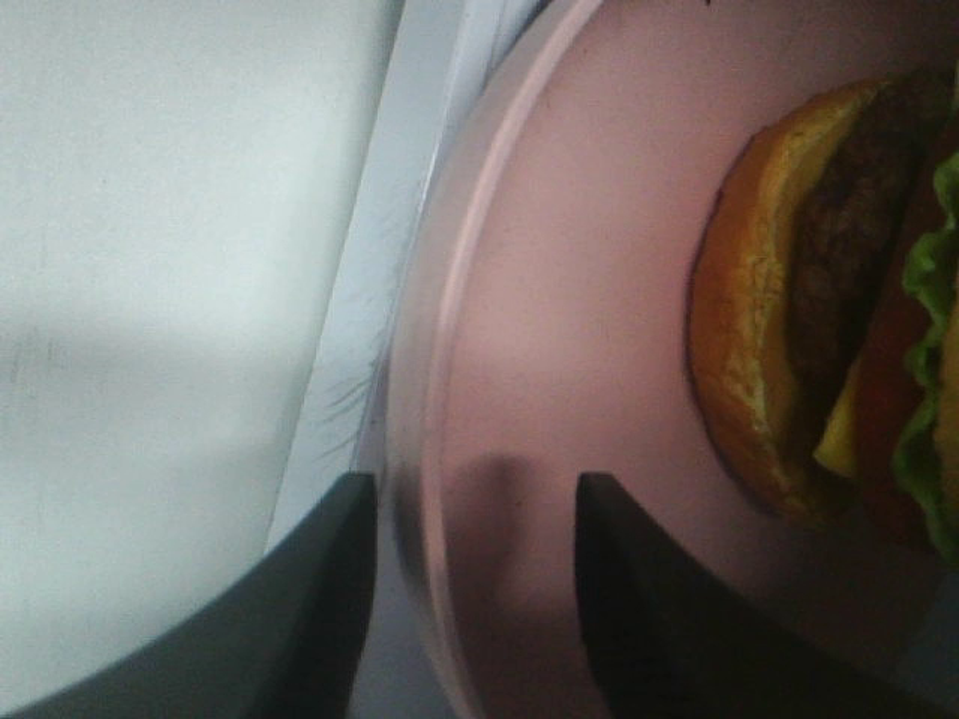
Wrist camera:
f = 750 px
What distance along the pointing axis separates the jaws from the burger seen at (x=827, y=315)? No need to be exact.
Approx. 4 cm
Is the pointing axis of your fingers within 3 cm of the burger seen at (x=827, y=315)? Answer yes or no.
No
